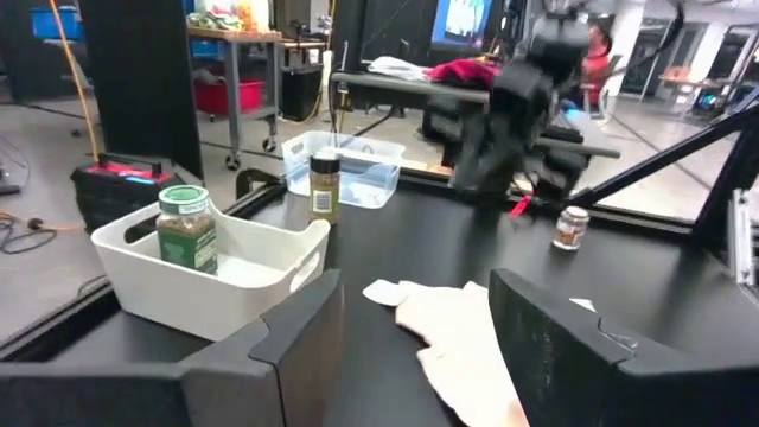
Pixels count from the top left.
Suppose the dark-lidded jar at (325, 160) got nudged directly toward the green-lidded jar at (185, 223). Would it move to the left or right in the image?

left

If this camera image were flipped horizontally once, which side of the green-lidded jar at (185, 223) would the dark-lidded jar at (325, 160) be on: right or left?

left

